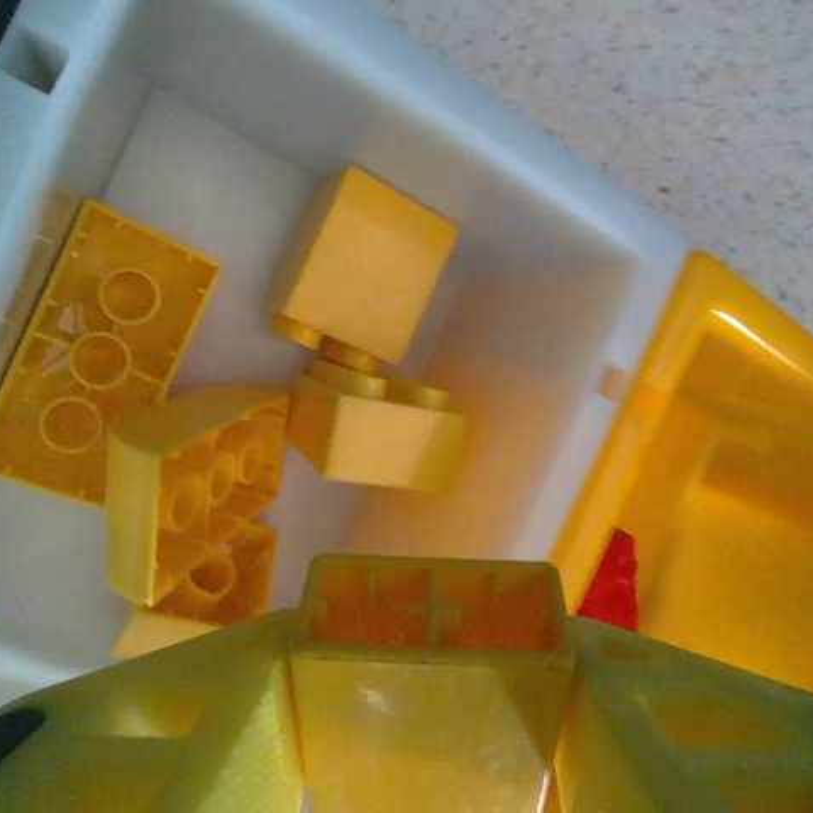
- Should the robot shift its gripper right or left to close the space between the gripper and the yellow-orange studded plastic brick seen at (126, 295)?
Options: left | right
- left
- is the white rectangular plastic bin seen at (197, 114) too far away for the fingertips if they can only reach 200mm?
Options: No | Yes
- No
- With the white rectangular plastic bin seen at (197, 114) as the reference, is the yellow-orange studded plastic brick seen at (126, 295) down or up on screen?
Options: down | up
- down
